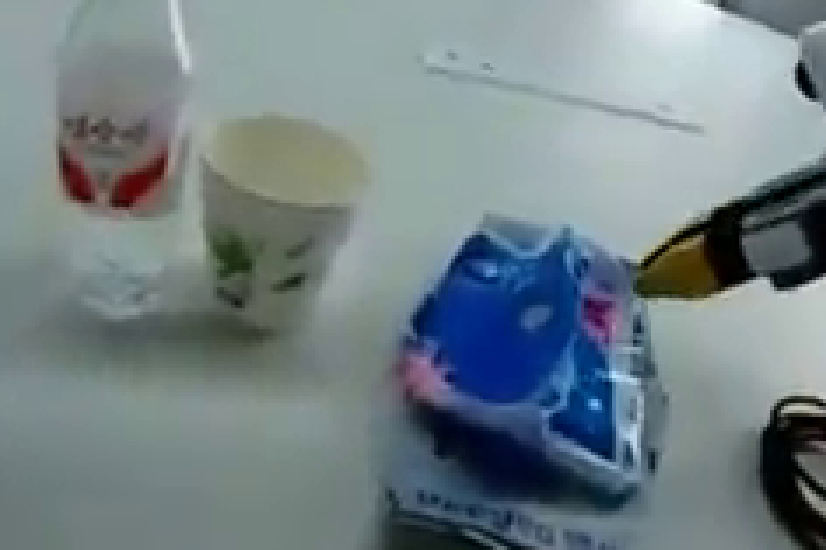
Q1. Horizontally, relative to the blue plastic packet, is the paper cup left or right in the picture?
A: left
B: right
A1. A

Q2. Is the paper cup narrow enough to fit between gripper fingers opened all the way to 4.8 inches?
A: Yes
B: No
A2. A

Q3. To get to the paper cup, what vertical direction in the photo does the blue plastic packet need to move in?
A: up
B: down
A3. A

